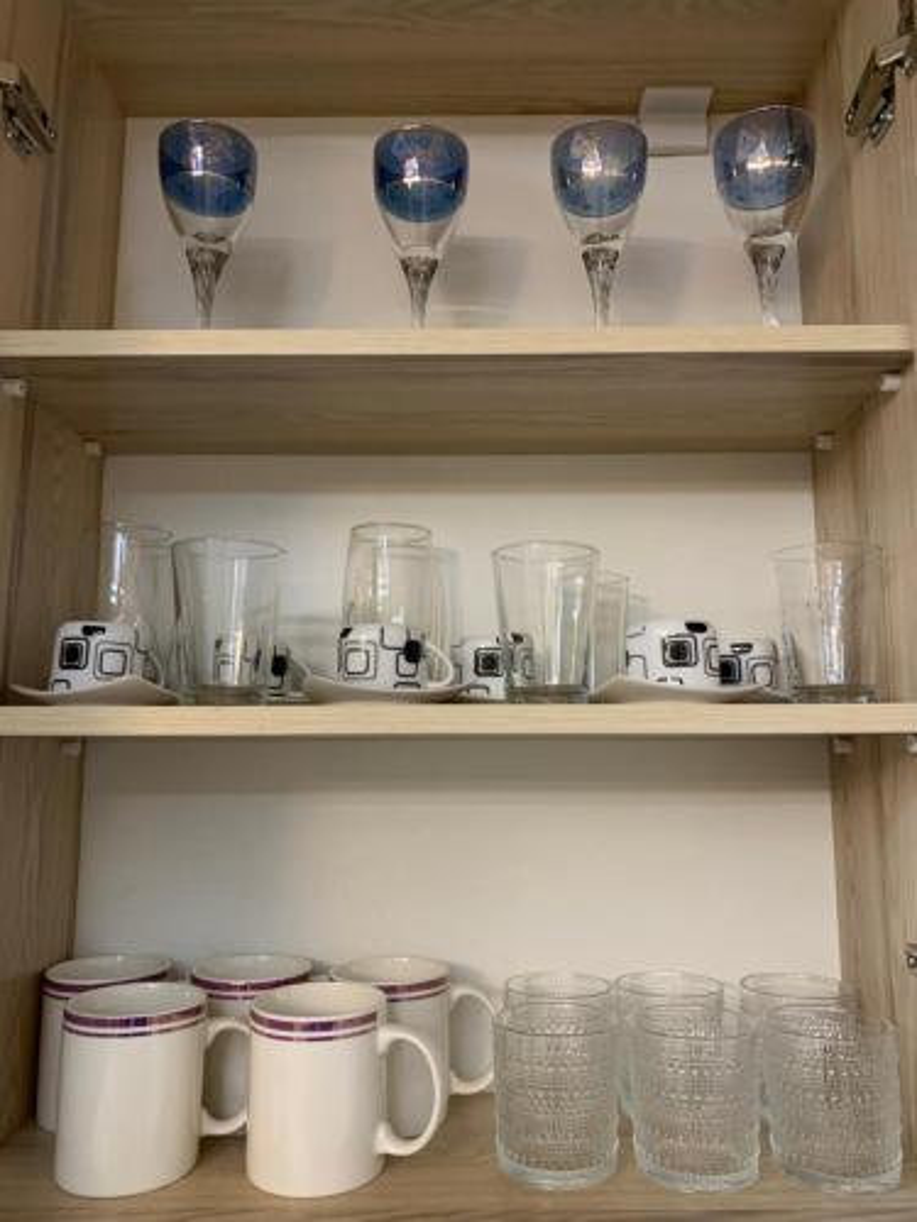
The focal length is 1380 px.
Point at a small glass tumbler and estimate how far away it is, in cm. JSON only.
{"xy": [835, 1098], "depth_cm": 74.2}
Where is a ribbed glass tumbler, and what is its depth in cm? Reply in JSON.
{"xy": [556, 1093], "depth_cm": 74.7}
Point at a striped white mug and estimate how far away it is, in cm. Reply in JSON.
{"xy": [135, 1088], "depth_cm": 73.5}
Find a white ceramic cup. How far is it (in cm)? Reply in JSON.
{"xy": [324, 1088], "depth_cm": 73.1}
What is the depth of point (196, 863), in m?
0.910
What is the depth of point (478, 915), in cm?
90.0
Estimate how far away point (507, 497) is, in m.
0.943
